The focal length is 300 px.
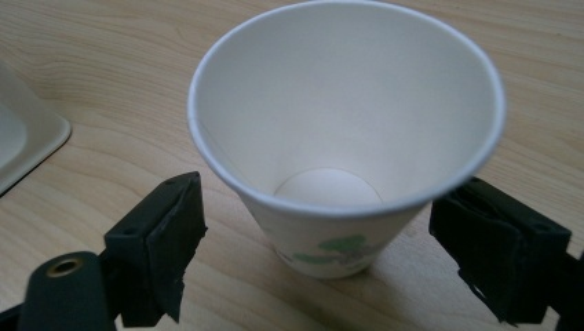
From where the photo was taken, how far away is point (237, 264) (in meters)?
0.128

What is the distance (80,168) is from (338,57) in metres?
0.150

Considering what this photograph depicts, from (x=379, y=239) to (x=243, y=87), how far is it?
5.7cm

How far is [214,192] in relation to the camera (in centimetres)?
14.9

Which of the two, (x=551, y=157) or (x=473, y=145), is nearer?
(x=473, y=145)

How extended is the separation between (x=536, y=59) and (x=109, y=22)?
1.056 ft

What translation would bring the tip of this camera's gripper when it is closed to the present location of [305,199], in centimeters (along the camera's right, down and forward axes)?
(-0.3, 0.9, 2.6)

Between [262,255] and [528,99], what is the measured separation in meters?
0.177

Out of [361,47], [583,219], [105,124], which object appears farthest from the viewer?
[105,124]

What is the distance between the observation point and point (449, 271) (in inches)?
4.81

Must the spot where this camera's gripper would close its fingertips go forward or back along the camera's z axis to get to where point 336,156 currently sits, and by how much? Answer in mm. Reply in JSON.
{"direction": "forward", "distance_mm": 25}

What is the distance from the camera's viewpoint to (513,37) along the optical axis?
21.0cm

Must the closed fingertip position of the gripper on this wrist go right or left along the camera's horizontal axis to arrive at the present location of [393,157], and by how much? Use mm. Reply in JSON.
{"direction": "right", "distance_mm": 31}

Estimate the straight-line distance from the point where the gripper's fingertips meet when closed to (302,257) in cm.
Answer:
3.0

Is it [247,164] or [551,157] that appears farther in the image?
[551,157]

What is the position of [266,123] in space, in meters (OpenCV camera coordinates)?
(-0.009, -0.015, 0.107)

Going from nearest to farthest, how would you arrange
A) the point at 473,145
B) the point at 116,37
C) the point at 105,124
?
the point at 473,145 < the point at 105,124 < the point at 116,37

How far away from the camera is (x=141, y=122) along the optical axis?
18.0 cm

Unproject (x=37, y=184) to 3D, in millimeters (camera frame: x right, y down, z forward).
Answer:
(-135, 10, 158)

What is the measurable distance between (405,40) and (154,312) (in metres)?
0.098

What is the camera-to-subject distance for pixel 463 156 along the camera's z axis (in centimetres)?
7.1

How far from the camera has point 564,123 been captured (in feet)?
0.539

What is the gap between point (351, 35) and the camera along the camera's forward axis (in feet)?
0.309

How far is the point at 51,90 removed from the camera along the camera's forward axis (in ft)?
0.665

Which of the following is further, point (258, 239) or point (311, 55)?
point (258, 239)

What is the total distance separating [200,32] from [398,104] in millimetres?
189

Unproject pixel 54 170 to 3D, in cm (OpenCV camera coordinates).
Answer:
(-13.0, 0.3, 16.3)
